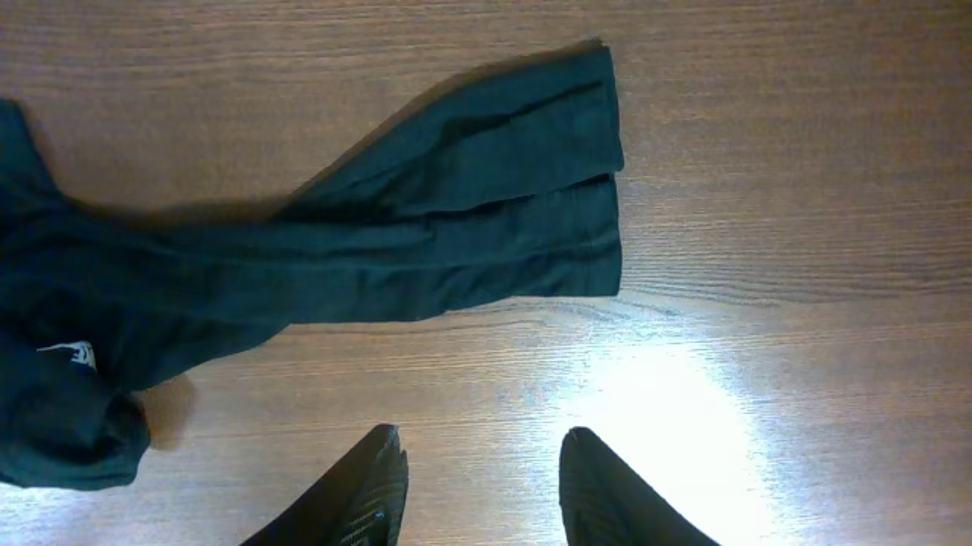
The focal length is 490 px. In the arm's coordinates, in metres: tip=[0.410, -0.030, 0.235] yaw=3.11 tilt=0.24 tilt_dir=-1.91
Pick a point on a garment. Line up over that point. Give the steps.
Garment: at (460, 220)
Going straight down, the gripper lands at: (457, 255)
Offset right in the image ≈ 0.002 m
Offset up in the image ≈ 0.022 m
Image right, in the arm's axes = (cos(yaw), sin(yaw)) = (cos(3.11), sin(3.11)) = (-1.000, 0.032)
Image up, in the arm's axes = (-sin(yaw), cos(yaw)) = (-0.032, -1.000)
Move = offset right × image right + offset up × image up = 0.002 × (-1.000, 0.032) + 0.022 × (-0.032, -1.000) = (-0.003, -0.022) m
Target = tip + move = (0.410, -0.030) + (-0.003, -0.022) = (0.407, -0.052) m
Length of the move = √((-0.003)² + (-0.022)²) = 0.022 m
Lined up before the move (within 0.02 m)? 0.022 ≥ 0.02, so no
